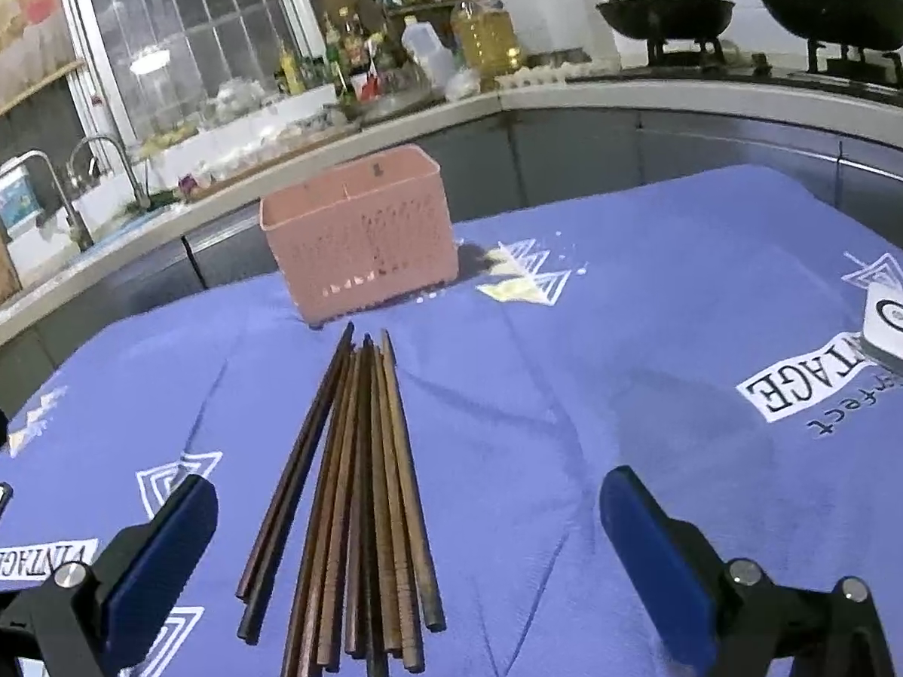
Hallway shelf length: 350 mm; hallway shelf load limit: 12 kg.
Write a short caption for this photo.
Robot gripper in a kitchen
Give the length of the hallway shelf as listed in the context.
350 mm
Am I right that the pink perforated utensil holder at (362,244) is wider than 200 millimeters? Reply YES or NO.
NO.
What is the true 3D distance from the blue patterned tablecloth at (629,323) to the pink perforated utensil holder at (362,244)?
About 229 millimeters.
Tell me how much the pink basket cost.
The photo can't show what the pink basket cost.
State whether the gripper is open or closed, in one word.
Open
